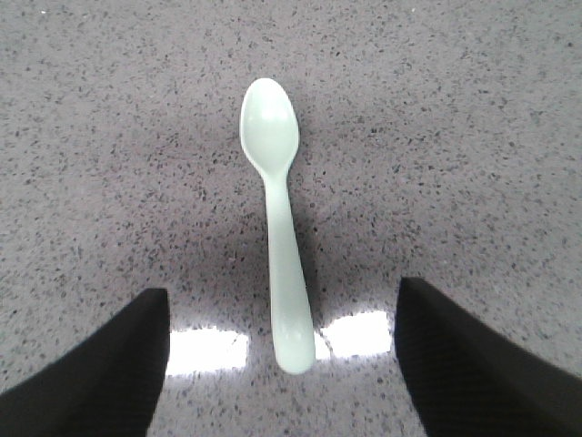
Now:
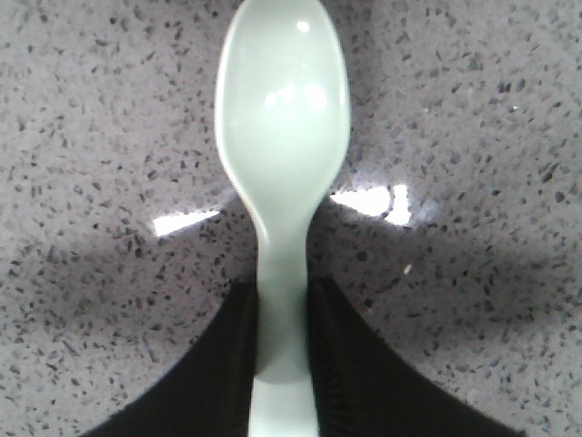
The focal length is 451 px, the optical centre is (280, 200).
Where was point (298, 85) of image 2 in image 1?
[284, 121]
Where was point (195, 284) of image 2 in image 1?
[230, 216]
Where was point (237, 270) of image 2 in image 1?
[251, 210]
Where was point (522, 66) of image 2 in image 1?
[380, 122]
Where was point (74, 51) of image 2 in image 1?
[186, 107]
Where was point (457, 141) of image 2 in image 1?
[354, 152]
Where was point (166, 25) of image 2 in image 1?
[228, 98]
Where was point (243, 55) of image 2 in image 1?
[261, 109]
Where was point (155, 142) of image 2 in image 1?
[217, 147]
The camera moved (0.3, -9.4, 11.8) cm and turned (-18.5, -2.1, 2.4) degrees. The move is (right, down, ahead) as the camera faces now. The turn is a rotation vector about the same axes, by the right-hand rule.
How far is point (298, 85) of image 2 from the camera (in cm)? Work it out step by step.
Same point in image 1: (284, 121)
Lens distortion: small
Without the rotation = (284, 121) rotated by (18.5, 2.1, -2.4) degrees = (295, -45)
Disparity in y = -45 - 85 = -130 px
Pixels from centre = -45 - 200 = -245 px
Depth = (focal length × move down - pixels from centre × move ahead) / disparity = (451 × (-9.4) - (-245) × 11.8) / (-130) = (-4239.4 - (-2891)) / (-130) = -1348.4 / (-130) = 10.4 cm
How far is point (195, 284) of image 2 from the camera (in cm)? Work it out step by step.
Same point in image 1: (230, 216)
Lens distortion: small
Without the rotation = (230, 216) rotated by (18.5, 2.1, -2.4) degrees = (243, 69)
Disparity in y = 69 - 284 = -215 px
Pixels from centre = 69 - 200 = -131 px
Depth = (focal length × move down - pixels from centre × move ahead) / disparity = (451 × (-9.4) - (-131) × 11.8) / (-215) = (-4239.4 - (-1545.8)) / (-215) = -2693.6 / (-215) = 12.5 cm
